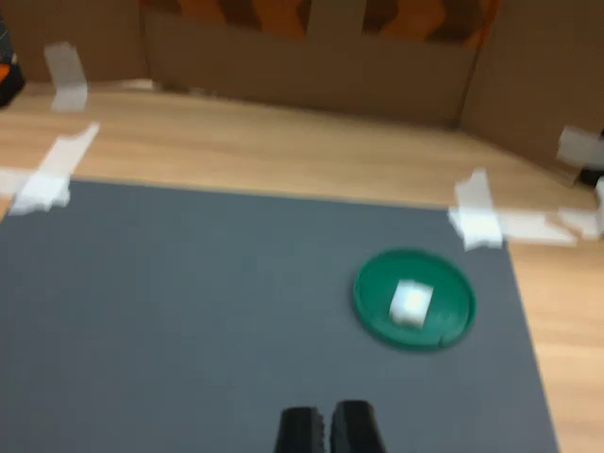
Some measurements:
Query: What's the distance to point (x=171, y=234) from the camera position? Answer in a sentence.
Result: Point (x=171, y=234) appears at a camera distance of 45.9 centimeters.
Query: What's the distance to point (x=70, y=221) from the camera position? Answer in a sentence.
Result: Point (x=70, y=221) appears at a camera distance of 46.6 centimeters.
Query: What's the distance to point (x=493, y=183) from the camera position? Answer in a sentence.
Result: Point (x=493, y=183) appears at a camera distance of 52.2 centimeters.
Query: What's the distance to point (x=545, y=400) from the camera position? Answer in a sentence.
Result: Point (x=545, y=400) appears at a camera distance of 36.9 centimeters.
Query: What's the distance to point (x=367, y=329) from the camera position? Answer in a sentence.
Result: Point (x=367, y=329) appears at a camera distance of 40.1 centimeters.
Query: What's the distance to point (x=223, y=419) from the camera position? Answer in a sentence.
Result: Point (x=223, y=419) appears at a camera distance of 35.0 centimeters.
